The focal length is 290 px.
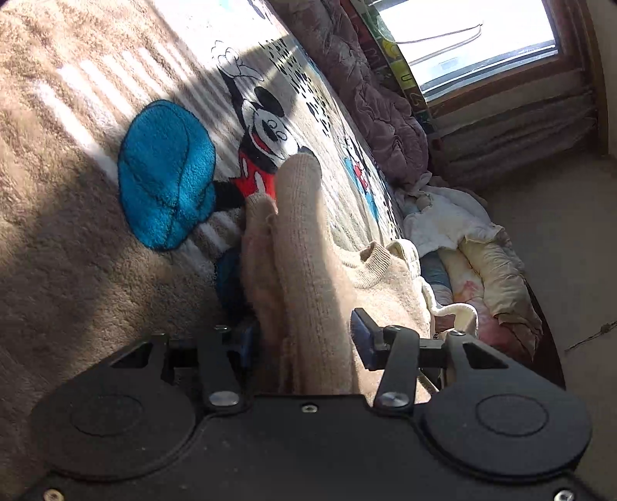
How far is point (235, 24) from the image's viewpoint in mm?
388

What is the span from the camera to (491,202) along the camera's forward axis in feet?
5.631

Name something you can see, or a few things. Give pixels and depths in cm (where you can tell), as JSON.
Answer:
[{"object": "beige knit sweater", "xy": [300, 239]}, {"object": "purple duvet", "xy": [378, 96], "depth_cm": 128.4}, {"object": "brown cartoon-print blanket", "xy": [77, 192], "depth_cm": 9.7}]

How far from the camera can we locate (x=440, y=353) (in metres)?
0.085

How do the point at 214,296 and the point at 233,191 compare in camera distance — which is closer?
the point at 214,296

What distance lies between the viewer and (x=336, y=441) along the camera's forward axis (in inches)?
1.92

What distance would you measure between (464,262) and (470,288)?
0.126 metres

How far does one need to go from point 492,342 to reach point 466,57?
1594 mm

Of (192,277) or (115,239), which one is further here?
(192,277)

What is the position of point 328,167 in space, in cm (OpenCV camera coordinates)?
(3.1, -13.5, 46.6)

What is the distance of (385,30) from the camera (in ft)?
3.765

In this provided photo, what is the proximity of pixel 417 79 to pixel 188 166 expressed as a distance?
172.5cm

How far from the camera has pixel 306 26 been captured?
36.47 inches

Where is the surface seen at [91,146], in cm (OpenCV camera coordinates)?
(-11.1, -5.2, 10.8)

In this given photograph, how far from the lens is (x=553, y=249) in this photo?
1249 mm

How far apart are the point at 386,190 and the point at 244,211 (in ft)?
3.336

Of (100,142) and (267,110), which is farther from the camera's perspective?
(267,110)

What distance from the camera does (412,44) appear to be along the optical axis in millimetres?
1200
